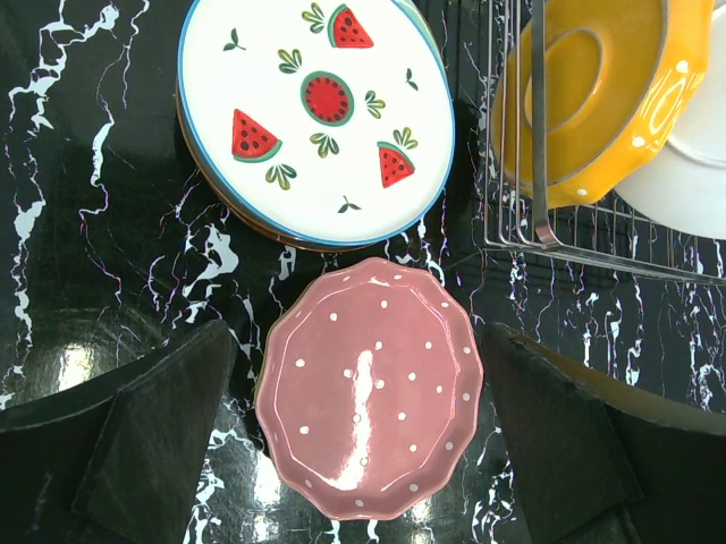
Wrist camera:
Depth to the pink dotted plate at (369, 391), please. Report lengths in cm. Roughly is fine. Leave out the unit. 35
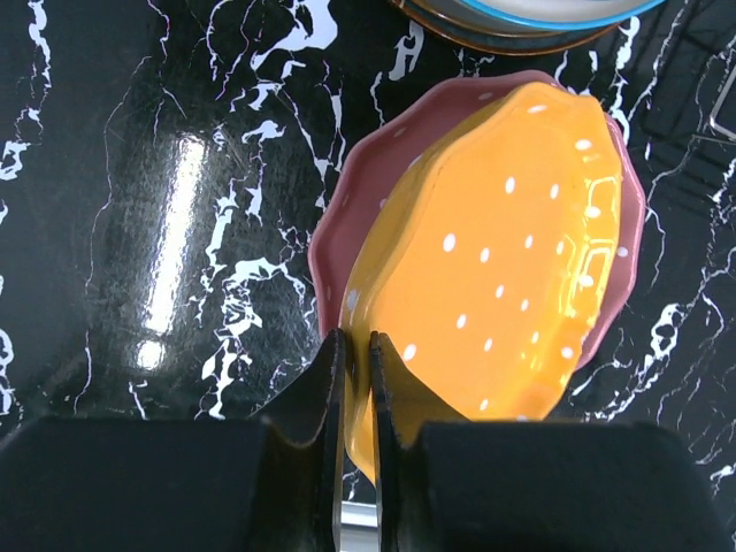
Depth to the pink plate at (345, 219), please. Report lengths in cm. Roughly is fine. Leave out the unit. 22
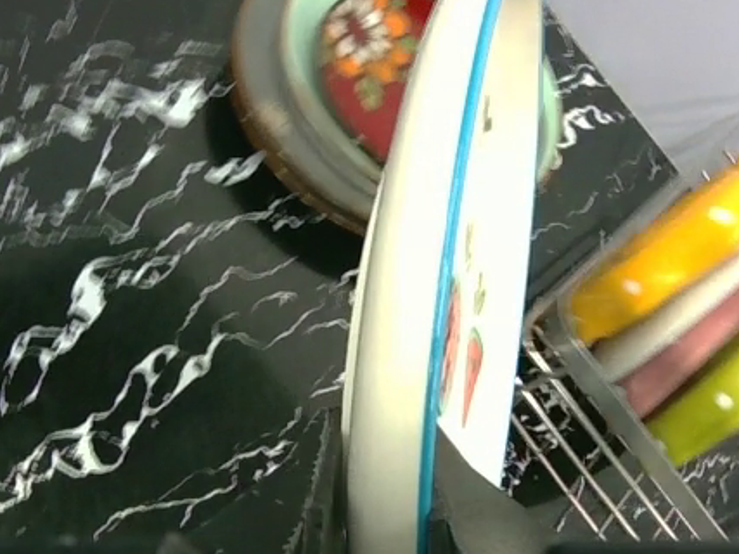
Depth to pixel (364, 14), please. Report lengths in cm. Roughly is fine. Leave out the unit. 45
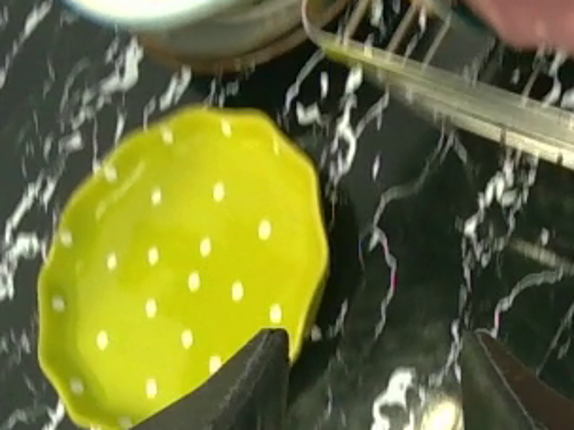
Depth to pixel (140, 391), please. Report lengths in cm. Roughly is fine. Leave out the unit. 42
